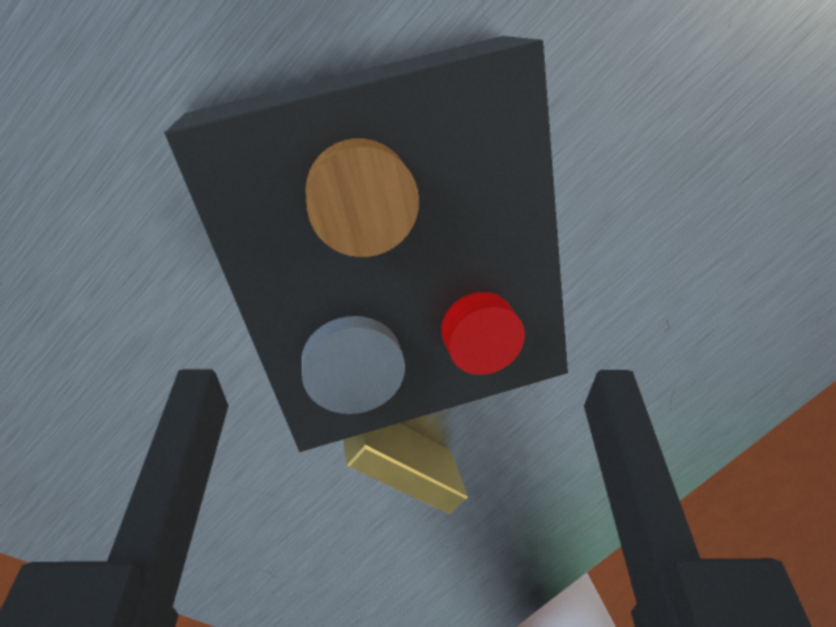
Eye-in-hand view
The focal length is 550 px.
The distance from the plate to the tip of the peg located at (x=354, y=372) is 0.008m.
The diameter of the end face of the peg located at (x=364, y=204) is 0.031m.
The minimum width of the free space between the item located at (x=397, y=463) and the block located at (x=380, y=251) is 0.009m.
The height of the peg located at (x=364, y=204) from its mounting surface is 0.012m.
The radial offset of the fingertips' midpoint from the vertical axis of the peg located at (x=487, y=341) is 0.034m.
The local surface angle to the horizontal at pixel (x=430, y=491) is 0 deg.
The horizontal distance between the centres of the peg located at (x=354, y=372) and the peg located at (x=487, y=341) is 0.045m.
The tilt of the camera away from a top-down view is 31 deg.
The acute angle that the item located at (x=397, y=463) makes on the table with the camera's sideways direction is 41 deg.
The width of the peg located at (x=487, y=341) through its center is 0.026m.
